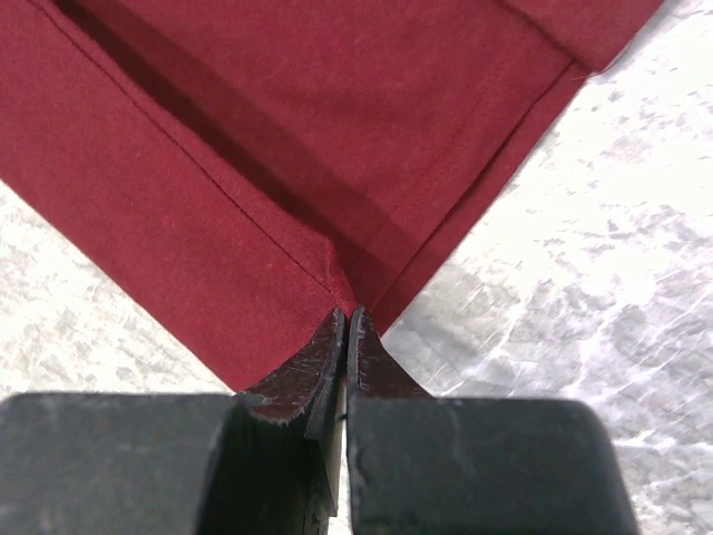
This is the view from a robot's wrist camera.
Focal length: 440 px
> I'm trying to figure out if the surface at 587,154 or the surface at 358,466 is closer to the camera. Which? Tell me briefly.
It's the surface at 358,466.
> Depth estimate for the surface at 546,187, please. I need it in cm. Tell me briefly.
About 17.1 centimeters.
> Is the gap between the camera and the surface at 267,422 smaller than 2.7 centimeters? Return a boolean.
false
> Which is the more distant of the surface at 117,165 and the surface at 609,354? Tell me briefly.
My answer is the surface at 117,165.
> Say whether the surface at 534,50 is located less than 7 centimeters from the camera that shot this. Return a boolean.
false
